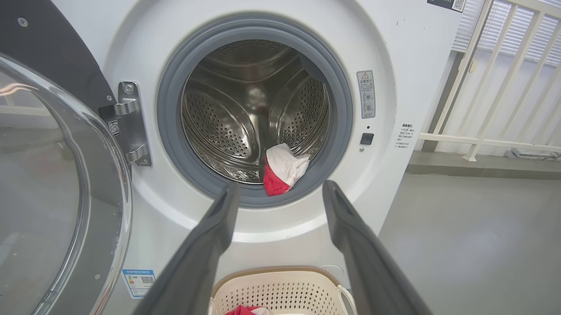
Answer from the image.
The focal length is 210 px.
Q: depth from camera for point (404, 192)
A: Approximately 123.1 centimetres.
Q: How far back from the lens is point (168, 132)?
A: Approximately 36.9 centimetres.
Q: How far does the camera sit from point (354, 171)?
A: Approximately 45.0 centimetres.
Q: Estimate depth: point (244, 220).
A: Approximately 47.5 centimetres.
